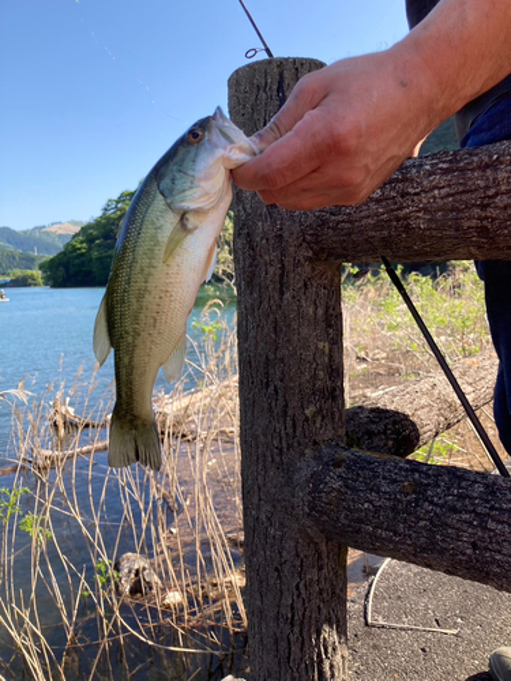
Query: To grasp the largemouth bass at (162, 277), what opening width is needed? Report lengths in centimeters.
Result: I'd put it at 6.9 cm.
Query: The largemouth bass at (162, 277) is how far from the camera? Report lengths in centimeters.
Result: 61.3 cm or so.
